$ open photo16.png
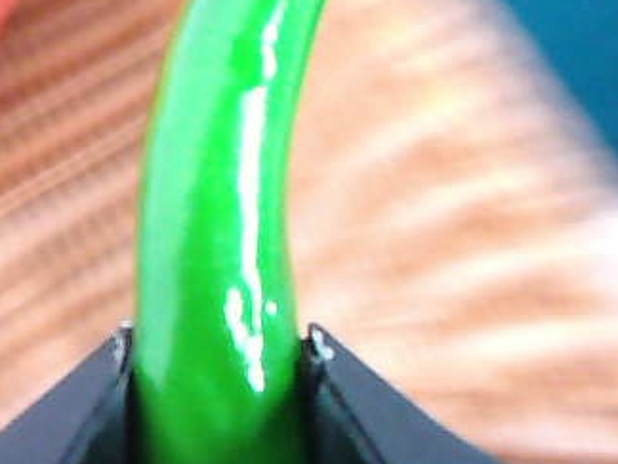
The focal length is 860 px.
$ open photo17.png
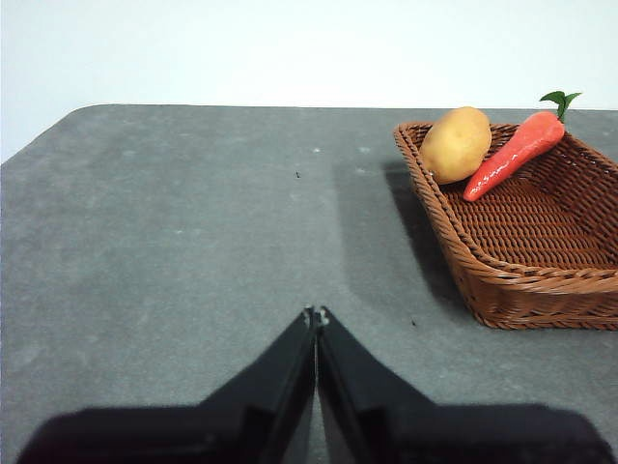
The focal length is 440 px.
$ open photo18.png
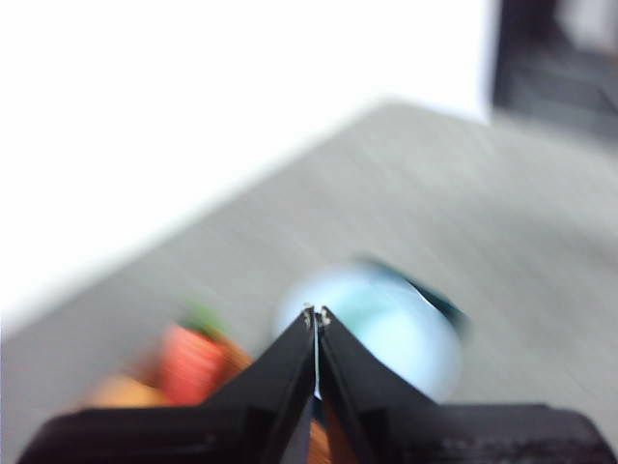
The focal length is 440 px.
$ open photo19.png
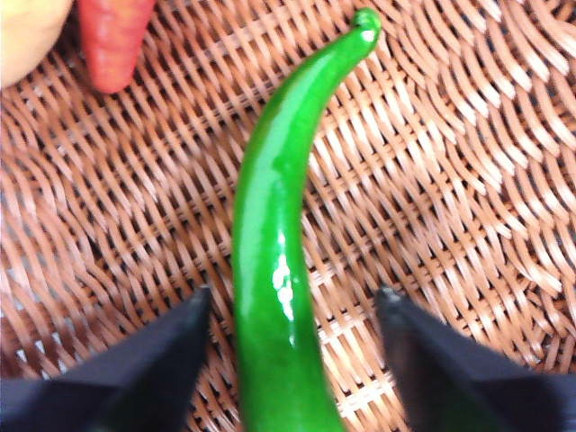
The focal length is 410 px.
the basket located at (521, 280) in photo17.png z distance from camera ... 10 inches
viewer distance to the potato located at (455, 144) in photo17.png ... 17 inches
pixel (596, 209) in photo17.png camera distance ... 16 inches
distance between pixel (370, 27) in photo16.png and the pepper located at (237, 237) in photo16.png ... 6 inches
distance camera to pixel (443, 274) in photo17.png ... 14 inches
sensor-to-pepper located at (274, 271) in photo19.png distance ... 5 inches
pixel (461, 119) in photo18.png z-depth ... 40 inches
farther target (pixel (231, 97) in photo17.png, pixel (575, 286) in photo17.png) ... pixel (231, 97) in photo17.png
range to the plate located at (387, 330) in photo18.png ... 23 inches
